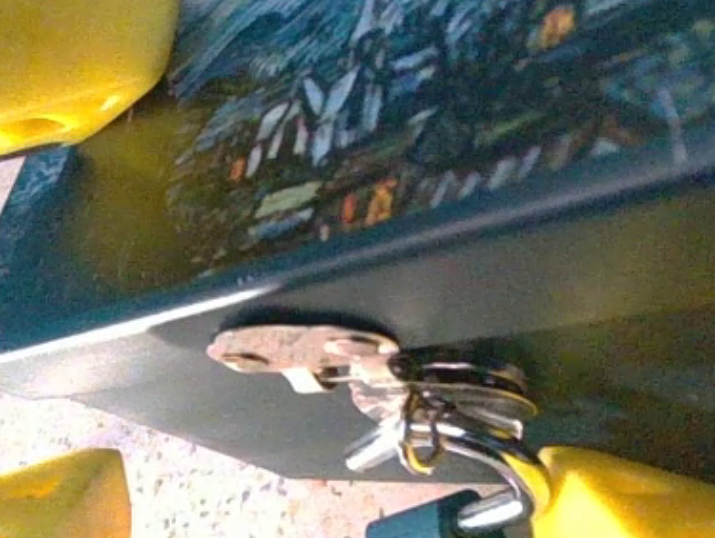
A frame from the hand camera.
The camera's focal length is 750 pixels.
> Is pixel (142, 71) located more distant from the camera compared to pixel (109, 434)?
No
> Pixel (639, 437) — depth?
~9.0 centimetres
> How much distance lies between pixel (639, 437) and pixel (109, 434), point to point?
~18.0 centimetres
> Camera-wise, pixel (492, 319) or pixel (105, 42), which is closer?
Pixel (492, 319)
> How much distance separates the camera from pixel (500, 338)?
~7.1 centimetres
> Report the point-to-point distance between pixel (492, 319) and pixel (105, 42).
~6.3 centimetres
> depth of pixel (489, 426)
~8.7 centimetres
